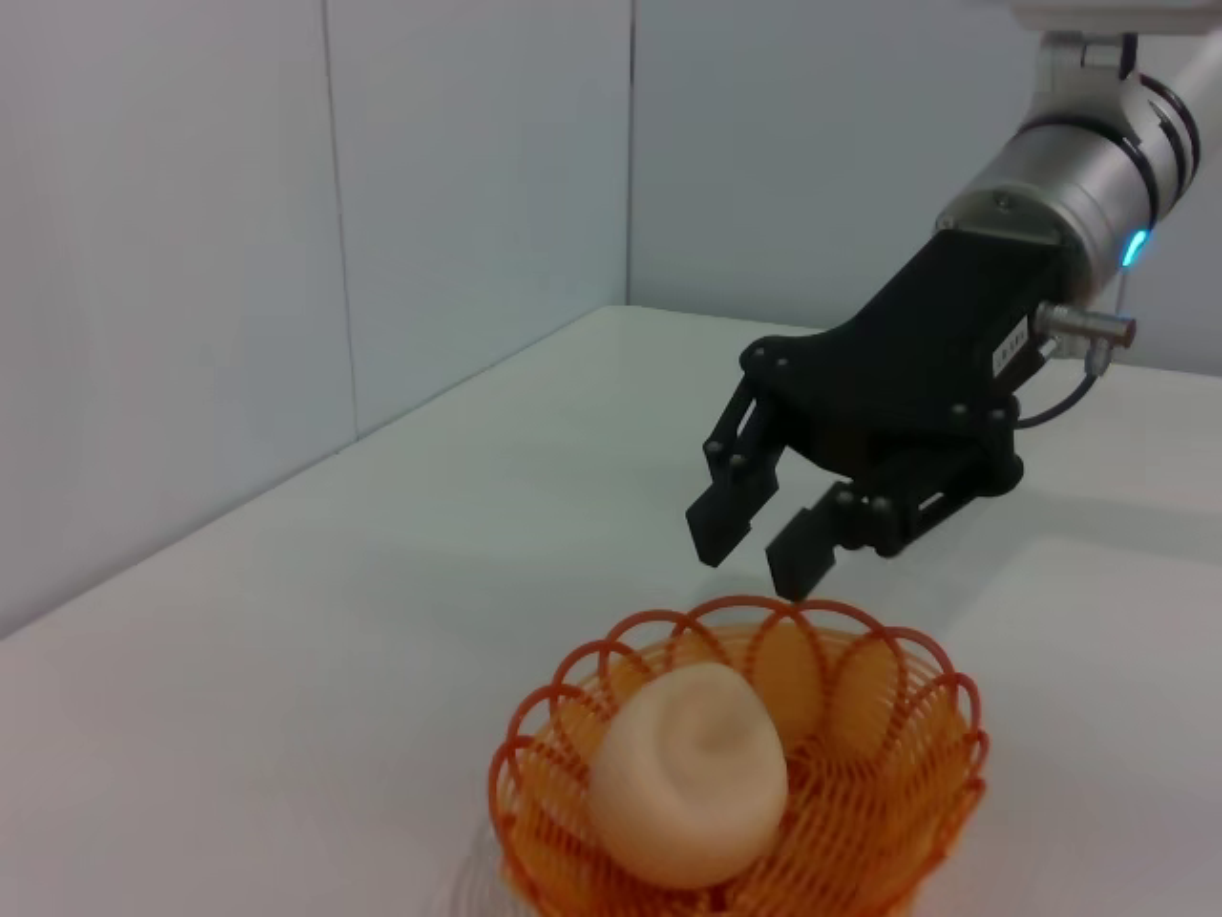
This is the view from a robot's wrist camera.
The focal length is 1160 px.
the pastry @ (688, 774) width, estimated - 6.1 centimetres
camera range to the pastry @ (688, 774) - 33.4 centimetres
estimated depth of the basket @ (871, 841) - 36.0 centimetres
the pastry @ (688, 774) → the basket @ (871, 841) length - 6.9 centimetres
